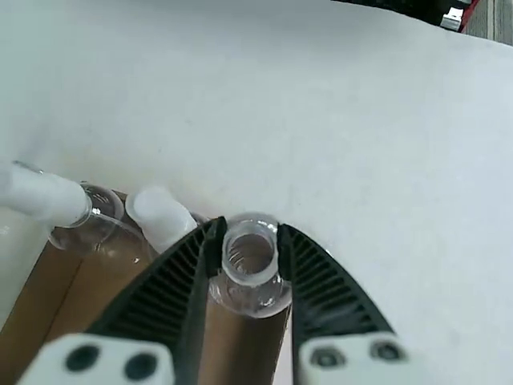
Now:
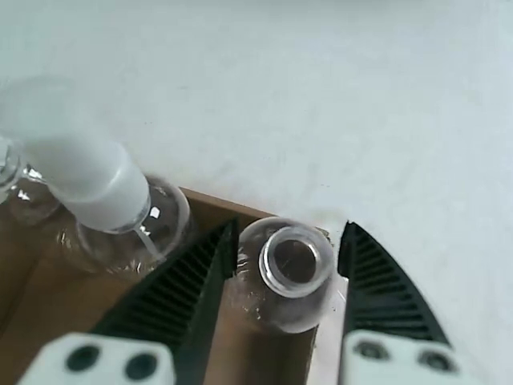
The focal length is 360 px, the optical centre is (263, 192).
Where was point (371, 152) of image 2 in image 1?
[338, 175]
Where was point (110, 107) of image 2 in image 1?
[128, 137]
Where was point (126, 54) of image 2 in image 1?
[139, 90]
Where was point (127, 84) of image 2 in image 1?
[141, 117]
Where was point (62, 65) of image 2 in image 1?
[86, 100]
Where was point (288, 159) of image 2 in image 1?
[272, 181]
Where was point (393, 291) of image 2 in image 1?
on the gripper
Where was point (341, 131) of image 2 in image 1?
[314, 158]
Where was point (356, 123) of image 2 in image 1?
[327, 151]
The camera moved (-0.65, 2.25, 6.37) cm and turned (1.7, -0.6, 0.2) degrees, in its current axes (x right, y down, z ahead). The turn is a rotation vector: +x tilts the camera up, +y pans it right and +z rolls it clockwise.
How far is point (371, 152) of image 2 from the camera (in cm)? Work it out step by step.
In image 1: (338, 175)
Lens distortion: small
Corrected for the turn = (338, 175) rotated by (-1.7, 0.6, -0.2) degrees = (342, 185)
Parallax in y = 185 - 152 = 33 px
Pixels from centre = 185 - 192 = -7 px
Depth = (focal length × move down - pixels from centre × move ahead) / parallax = (360 × 2.25 - (-7) × 6.37) / 33 = (810 - (-44.59)) / 33 = 854.59 / 33 = 25.9 cm
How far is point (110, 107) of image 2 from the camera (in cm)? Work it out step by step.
In image 1: (128, 137)
Lens distortion: small
Corrected for the turn = (128, 137) rotated by (-1.7, 0.6, -0.2) degrees = (133, 149)
Parallax in y = 149 - 107 = 42 px
Pixels from centre = 149 - 192 = -43 px
Depth = (focal length × move down - pixels from centre × move ahead) / parallax = (360 × 2.25 - (-43) × 6.37) / 42 = (810 - (-273.91)) / 42 = 1083.91 / 42 = 25.8 cm
